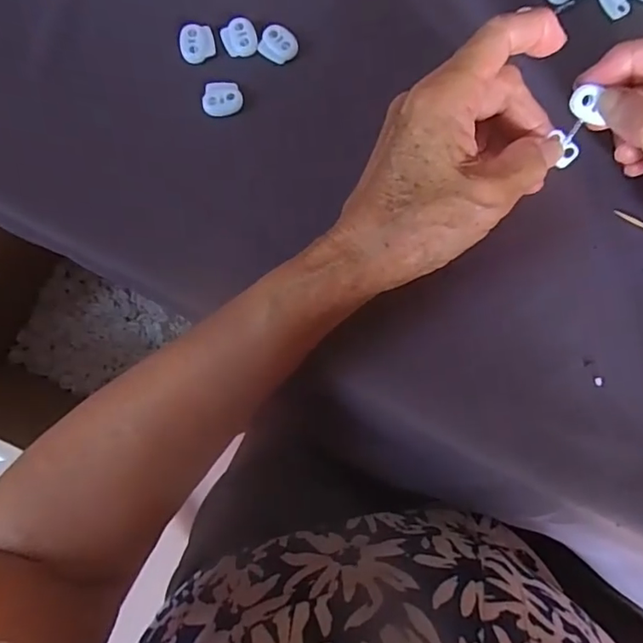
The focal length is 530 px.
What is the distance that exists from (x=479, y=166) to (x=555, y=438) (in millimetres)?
148

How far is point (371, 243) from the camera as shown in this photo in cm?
22.9

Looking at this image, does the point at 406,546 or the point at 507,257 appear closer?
the point at 507,257

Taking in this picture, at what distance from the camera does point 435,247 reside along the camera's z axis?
9.06 inches

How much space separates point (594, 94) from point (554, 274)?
0.09 m

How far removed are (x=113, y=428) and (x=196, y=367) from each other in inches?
1.82

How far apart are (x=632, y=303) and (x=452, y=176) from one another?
13.9 cm

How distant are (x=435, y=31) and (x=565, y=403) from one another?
0.22m

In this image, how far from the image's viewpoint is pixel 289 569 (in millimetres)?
319

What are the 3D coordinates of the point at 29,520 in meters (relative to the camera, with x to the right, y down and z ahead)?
(-0.132, 0.089, 0.240)

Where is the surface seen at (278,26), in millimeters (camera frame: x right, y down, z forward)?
(-25, -169, 306)

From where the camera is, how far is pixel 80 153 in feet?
1.07

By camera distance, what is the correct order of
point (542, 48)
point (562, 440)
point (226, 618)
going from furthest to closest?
point (226, 618) > point (562, 440) > point (542, 48)

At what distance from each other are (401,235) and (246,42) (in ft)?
0.55

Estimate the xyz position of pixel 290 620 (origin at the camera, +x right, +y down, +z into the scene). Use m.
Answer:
(-0.016, 0.155, 0.278)

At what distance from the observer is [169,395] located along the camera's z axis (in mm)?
244

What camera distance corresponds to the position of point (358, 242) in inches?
9.08

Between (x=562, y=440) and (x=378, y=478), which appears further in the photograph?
(x=378, y=478)

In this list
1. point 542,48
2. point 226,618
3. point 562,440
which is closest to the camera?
point 542,48

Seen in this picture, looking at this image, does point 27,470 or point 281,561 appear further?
point 281,561

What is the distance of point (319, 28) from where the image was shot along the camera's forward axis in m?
0.31

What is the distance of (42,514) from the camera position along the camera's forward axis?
241 millimetres

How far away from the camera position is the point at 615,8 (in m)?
0.30
